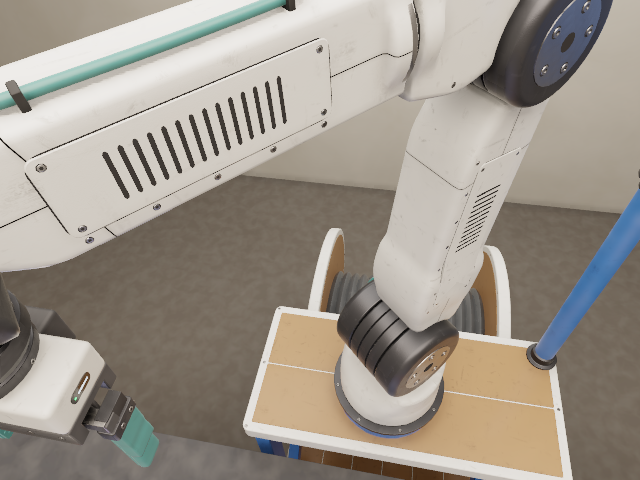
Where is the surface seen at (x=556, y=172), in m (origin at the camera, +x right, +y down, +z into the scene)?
(1.039, -0.296, 2.074)

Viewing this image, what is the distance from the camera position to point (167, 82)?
206 mm

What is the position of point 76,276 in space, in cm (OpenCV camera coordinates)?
(-105.7, 15.8, 205.0)

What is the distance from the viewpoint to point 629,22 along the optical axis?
157.3 cm

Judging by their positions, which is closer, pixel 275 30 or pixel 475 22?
pixel 275 30

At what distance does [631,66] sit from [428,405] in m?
1.599

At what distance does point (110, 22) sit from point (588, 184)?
2.148 m

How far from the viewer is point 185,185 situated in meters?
0.245

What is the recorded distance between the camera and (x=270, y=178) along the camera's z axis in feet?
7.942

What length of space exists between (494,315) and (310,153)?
1.415 meters

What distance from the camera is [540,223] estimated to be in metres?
2.157

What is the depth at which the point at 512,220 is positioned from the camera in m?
2.175

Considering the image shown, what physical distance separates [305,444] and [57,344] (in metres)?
0.582

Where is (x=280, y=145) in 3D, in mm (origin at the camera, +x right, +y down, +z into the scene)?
(-22, -54, 269)

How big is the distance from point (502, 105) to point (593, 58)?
5.341 ft

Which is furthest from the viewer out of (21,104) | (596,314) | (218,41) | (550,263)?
(550,263)

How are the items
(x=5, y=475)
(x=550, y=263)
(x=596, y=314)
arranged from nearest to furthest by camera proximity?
1. (x=5, y=475)
2. (x=596, y=314)
3. (x=550, y=263)

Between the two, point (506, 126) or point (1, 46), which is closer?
point (506, 126)

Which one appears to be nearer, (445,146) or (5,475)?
(445,146)

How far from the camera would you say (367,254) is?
81.65 inches

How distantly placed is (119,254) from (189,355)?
64.7 cm

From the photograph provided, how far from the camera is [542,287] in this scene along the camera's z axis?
193.0cm

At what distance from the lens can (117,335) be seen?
1.852 meters
